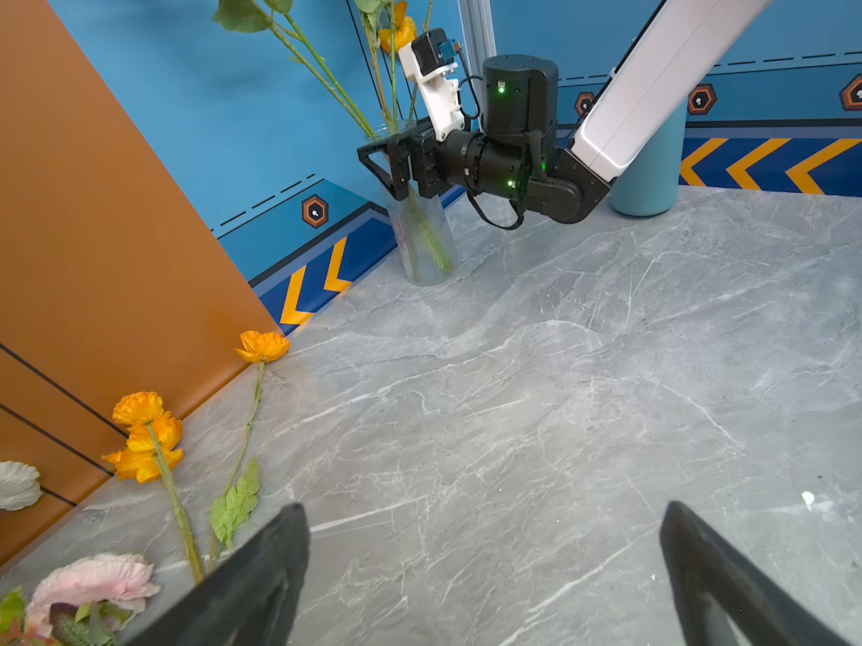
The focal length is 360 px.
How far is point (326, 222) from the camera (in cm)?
57.6
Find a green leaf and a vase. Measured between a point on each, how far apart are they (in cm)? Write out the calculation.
Green leaf: at (231, 510), depth ≈ 33.4 cm
Vase: at (418, 218), depth ≈ 50.3 cm
Offset across the image ≈ 32.6 cm
Depth offset = 50.3 − 33.4 = 16.9 cm
Total distance = √(offset across the image² + depth offset²) = √(32.6² + 16.9²) = 36.7 cm
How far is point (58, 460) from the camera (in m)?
0.388
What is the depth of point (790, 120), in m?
0.549
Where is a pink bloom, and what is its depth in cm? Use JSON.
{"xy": [105, 577], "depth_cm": 27.4}
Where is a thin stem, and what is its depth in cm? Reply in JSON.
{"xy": [159, 454], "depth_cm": 36.6}
